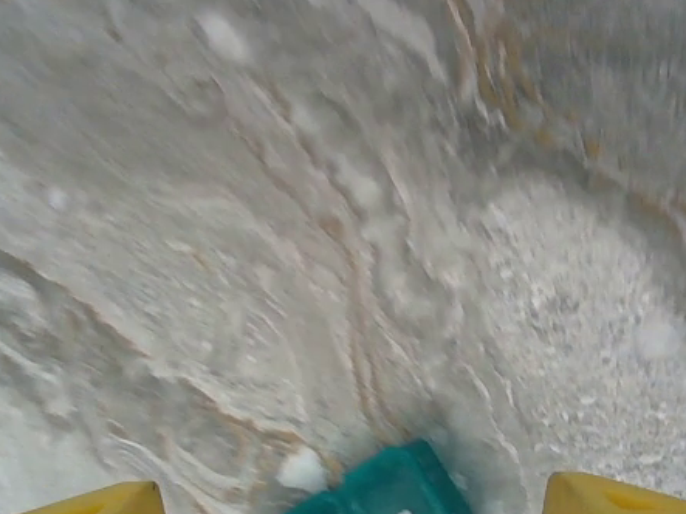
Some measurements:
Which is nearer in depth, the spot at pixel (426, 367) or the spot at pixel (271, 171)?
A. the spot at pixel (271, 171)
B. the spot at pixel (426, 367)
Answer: B
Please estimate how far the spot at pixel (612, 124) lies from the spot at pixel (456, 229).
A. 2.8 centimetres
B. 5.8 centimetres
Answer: B
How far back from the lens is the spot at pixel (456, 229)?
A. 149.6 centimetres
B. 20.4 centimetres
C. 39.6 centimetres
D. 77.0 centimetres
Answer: B
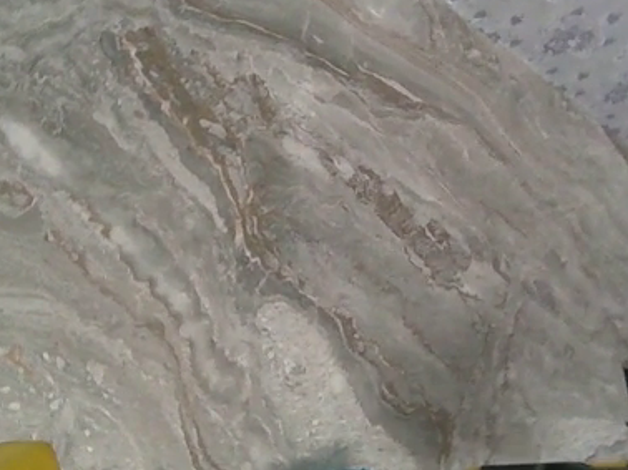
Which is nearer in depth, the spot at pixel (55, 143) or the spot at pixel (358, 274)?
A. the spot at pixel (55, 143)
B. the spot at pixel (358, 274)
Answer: A
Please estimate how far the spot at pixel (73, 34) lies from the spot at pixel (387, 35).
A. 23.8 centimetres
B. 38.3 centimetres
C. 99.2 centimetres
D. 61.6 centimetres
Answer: A
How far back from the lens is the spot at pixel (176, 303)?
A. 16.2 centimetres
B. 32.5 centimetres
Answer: B
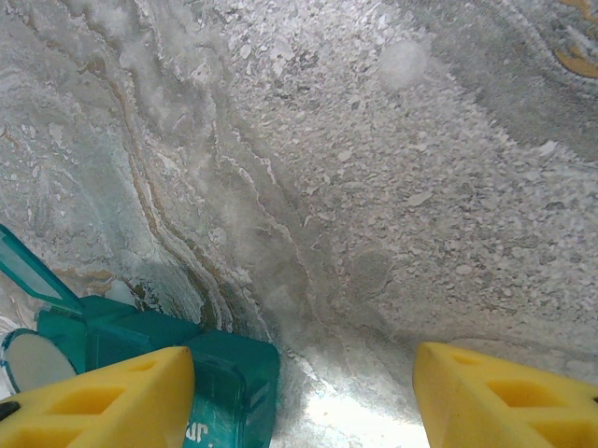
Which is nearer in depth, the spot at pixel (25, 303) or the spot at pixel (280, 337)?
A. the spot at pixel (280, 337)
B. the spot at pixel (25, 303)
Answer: A
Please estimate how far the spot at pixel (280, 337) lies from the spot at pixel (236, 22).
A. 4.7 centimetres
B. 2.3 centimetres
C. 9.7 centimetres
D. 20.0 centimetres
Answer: C
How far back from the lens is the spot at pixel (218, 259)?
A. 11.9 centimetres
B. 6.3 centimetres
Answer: A
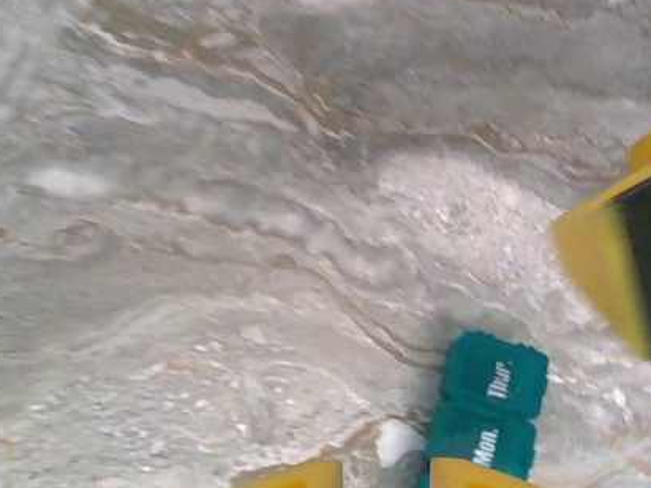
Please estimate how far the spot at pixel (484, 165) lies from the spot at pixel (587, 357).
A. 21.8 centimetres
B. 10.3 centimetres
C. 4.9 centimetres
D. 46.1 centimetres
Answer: B
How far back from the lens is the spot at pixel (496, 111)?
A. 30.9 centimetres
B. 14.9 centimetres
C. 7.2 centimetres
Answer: A
